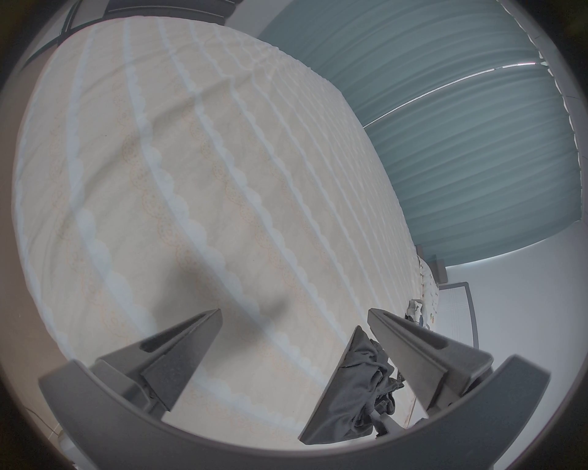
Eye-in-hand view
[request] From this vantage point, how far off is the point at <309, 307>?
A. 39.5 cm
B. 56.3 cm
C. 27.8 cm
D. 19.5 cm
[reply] D.
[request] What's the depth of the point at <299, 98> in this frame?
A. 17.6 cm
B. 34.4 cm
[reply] B.
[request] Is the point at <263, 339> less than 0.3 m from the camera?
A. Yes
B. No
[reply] A.
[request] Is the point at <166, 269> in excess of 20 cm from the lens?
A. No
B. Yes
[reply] A.
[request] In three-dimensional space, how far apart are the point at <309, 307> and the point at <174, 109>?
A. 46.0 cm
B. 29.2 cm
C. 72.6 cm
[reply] B.
